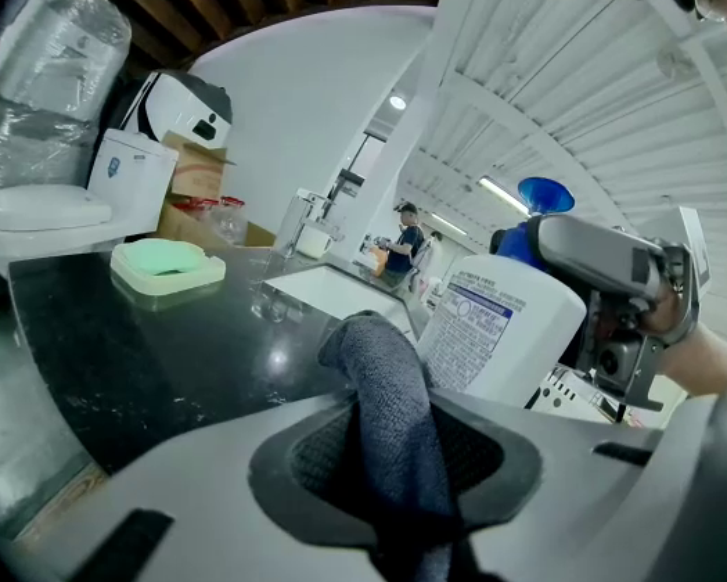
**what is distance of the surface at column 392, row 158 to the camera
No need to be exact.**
Roughly 1.8 m

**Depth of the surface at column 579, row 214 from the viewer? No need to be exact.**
Roughly 2.0 m

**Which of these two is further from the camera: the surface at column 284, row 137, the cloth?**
The surface at column 284, row 137

